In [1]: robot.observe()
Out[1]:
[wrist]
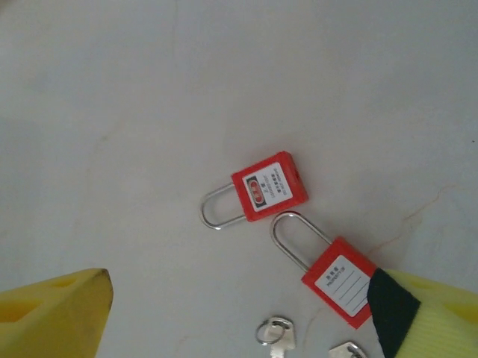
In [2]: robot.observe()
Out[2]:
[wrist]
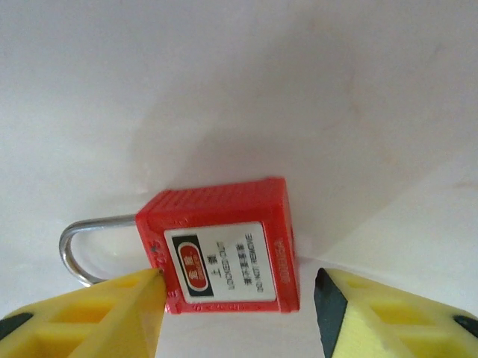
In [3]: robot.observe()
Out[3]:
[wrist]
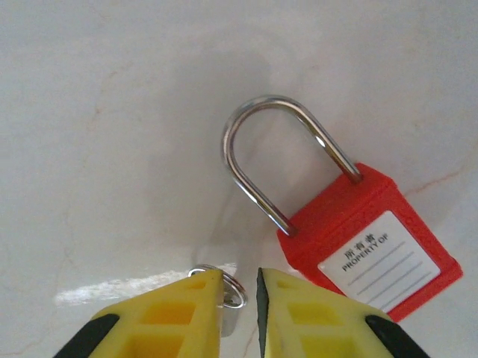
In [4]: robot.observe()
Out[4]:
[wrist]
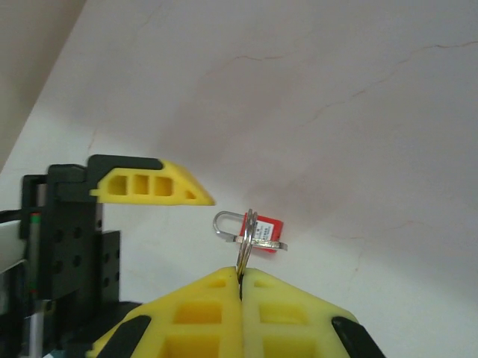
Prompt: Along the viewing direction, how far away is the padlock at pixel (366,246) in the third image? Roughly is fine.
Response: 9 cm or so.

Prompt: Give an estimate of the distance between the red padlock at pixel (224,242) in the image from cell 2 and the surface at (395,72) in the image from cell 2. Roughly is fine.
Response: Around 7 cm, point to point.

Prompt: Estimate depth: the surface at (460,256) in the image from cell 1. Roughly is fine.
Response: It's 18 cm away.

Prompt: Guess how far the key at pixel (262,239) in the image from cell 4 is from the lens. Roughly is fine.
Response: I'd estimate 35 cm.

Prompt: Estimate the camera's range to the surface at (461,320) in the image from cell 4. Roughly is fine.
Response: Its depth is about 28 cm.

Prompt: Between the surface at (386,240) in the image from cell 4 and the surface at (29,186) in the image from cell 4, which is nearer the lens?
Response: The surface at (29,186) in the image from cell 4.

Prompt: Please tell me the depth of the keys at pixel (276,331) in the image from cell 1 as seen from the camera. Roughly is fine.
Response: It's roughly 23 cm from the lens.

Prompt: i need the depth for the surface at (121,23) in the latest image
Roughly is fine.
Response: 55 cm, roughly.

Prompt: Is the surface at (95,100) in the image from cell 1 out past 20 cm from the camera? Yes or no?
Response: Yes

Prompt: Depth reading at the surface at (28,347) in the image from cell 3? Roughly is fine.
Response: Somewhere near 12 cm.

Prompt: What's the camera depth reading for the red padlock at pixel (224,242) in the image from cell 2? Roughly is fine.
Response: It's about 8 cm away.

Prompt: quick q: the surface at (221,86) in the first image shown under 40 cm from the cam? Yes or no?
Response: Yes

